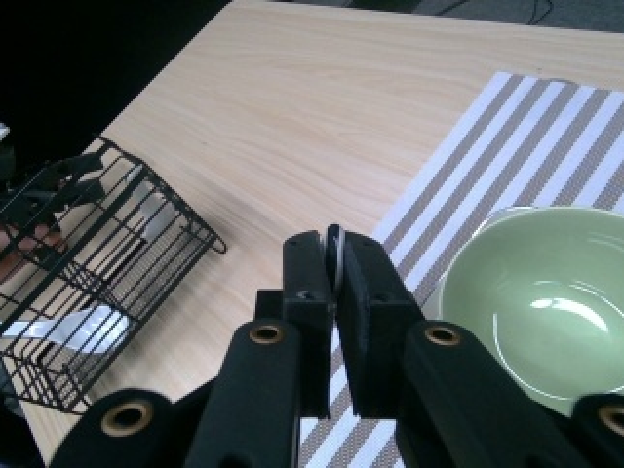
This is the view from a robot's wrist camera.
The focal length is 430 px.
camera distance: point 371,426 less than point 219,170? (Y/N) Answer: Y
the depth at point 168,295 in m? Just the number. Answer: 0.383
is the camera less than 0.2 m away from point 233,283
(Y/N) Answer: N
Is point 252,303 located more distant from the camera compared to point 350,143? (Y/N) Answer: N
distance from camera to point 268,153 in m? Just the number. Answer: 0.470
